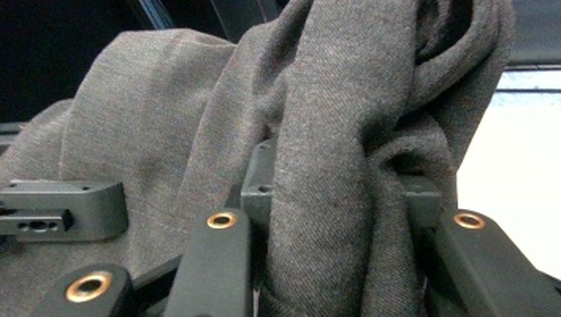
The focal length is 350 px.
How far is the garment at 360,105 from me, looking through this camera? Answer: 6.7 centimetres
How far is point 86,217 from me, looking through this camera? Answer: 13.2 centimetres
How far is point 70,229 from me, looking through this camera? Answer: 13.4 centimetres
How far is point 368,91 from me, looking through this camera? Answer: 6.7 centimetres
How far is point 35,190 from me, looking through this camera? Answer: 13.2 centimetres
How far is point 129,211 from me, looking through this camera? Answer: 13.6 centimetres
